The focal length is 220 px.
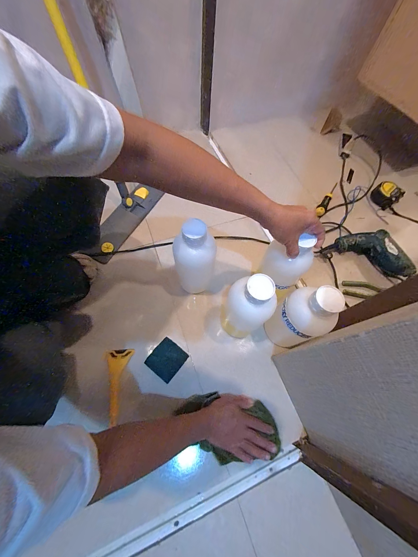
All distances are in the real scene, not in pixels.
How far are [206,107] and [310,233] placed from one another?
2.900ft

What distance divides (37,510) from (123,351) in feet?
1.076

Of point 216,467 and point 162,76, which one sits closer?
point 216,467

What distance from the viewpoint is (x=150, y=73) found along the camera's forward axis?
846 mm

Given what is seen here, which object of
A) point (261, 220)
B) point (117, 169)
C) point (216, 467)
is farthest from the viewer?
point (216, 467)

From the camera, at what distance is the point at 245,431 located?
1.429 ft

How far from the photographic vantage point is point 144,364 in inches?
19.78

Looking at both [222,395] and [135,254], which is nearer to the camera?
[222,395]

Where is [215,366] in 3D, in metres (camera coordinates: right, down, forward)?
(0.014, 0.210, 0.512)

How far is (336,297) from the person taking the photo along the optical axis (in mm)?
353

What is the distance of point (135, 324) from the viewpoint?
54.8 cm

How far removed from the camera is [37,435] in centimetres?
21.4

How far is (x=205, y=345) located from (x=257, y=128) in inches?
37.82

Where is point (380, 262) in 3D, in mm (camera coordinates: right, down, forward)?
(527, -49, 662)

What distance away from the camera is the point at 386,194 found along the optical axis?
0.777 meters

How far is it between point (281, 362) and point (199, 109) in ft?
3.428

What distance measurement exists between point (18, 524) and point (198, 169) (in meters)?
0.399

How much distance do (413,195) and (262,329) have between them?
89.5 cm

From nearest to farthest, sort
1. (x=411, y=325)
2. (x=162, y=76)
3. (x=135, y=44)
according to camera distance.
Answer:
(x=411, y=325)
(x=135, y=44)
(x=162, y=76)

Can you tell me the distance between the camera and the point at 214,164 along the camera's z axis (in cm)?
29.9

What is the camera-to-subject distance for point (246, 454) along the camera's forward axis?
430 millimetres

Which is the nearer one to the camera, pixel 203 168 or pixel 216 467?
pixel 203 168

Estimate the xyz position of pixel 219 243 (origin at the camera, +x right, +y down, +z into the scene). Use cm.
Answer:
(3.2, -10.5, 65.4)
